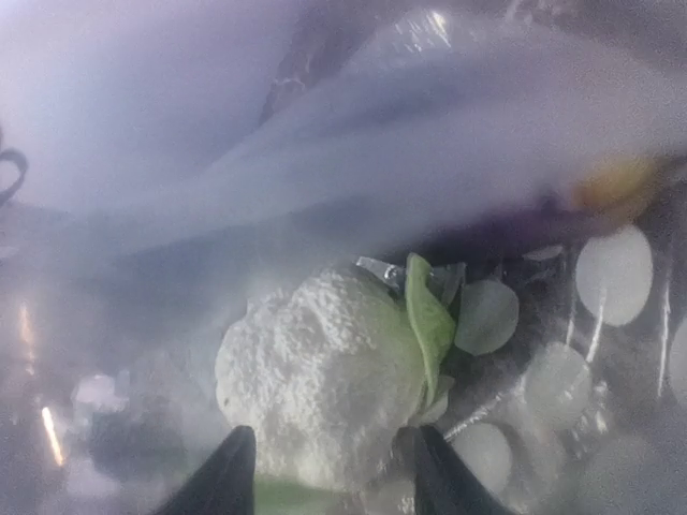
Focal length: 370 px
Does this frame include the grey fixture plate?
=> no
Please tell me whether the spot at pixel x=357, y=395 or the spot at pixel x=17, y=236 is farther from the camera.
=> the spot at pixel x=17, y=236
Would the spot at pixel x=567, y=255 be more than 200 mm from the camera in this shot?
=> no
